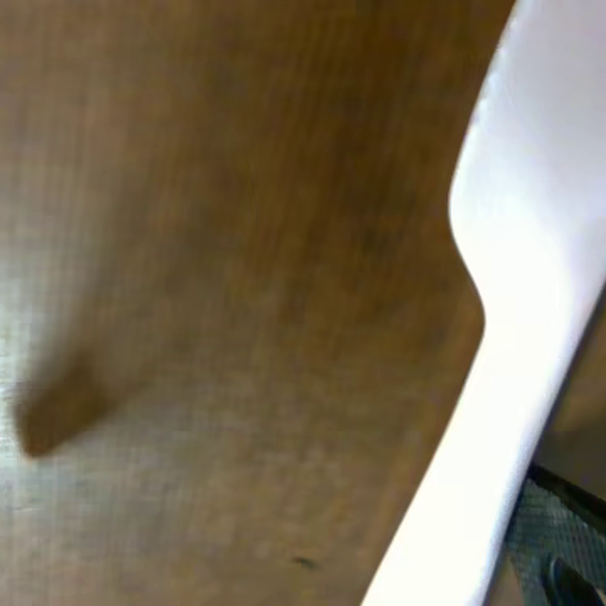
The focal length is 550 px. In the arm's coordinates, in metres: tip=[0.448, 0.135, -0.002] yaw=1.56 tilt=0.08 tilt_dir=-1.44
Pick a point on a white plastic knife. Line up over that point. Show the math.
White plastic knife: pixel (596, 66)
Where the gripper would land: (246, 475)
Error right in the image ~ 0.042 m
Error up in the image ~ 0.069 m
Image right, in the arm's axes = (cos(yaw), sin(yaw)) = (cos(1.56), sin(1.56)) = (0.011, 1.000)
Image up, in the arm's axes = (-sin(yaw), cos(yaw)) = (-1.000, 0.011)
Move = error right * image right + error up * image up = 0.042 * (0.011, 1.000) + 0.069 * (-1.000, 0.011) = (-0.069, 0.043) m
New position = tip + move = (0.448, 0.135) + (-0.069, 0.043) = (0.379, 0.178) m
Distance to move = sqrt((-0.069)**2 + 0.043**2) = 0.081 m
Lined up to begin with (within 0.02 m)? 0.081 >= 0.02, so no
